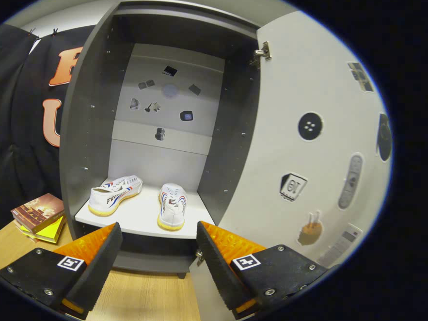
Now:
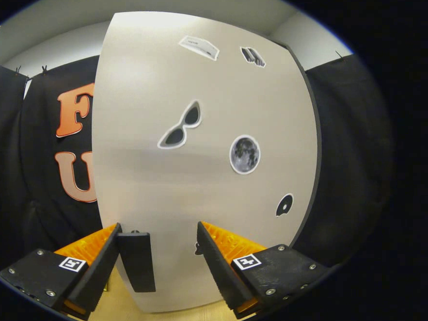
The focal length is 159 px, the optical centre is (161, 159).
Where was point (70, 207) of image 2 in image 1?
[44, 152]
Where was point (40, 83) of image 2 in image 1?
[48, 42]
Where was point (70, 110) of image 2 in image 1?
[66, 64]
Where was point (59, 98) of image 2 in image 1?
[60, 54]
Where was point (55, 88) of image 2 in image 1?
[59, 46]
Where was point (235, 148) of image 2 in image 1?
moved
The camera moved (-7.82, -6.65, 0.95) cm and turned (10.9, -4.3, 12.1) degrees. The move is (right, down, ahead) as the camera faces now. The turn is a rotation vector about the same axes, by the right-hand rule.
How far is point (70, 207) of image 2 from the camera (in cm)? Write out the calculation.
Same point in image 1: (44, 152)
Lens distortion: too large to triangulate
Depth ≈ 75.8 cm
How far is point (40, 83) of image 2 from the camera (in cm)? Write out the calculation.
Same point in image 1: (48, 42)
Lens distortion: too large to triangulate
Depth ≈ 80.1 cm
